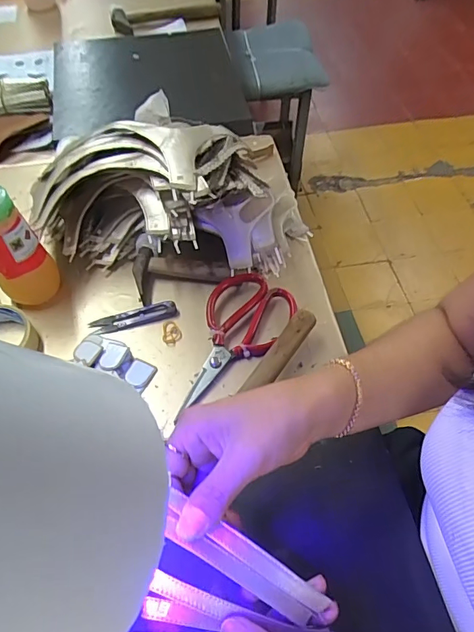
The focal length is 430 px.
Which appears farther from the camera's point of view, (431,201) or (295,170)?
(431,201)

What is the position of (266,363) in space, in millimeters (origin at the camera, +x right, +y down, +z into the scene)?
(29, 51, 427)

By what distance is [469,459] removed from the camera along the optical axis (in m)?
0.234

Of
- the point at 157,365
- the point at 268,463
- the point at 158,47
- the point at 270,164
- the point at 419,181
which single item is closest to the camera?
the point at 268,463

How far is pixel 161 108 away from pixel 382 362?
527 mm

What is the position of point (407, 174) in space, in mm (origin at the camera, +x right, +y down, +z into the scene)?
(673, -527, 1893)

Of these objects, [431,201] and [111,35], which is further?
[431,201]

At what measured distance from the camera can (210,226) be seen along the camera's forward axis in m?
0.547

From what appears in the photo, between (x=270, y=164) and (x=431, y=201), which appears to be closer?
(x=270, y=164)

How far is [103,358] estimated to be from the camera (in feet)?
1.493

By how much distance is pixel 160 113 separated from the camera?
68.0 centimetres

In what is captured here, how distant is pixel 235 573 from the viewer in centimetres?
22.3

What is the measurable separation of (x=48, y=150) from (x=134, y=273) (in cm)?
32.0

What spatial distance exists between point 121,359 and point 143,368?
25 mm

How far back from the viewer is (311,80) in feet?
4.298

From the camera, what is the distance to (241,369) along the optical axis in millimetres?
465

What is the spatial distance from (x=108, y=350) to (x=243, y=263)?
0.612 ft

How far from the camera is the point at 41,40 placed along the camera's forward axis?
3.292ft

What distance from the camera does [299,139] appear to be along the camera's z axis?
4.537 ft

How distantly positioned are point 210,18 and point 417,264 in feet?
3.305

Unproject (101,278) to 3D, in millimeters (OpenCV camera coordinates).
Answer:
(-167, -39, 547)

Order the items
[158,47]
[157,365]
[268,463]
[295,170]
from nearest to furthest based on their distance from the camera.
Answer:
[268,463] < [157,365] < [158,47] < [295,170]

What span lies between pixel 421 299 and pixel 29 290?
1.309m
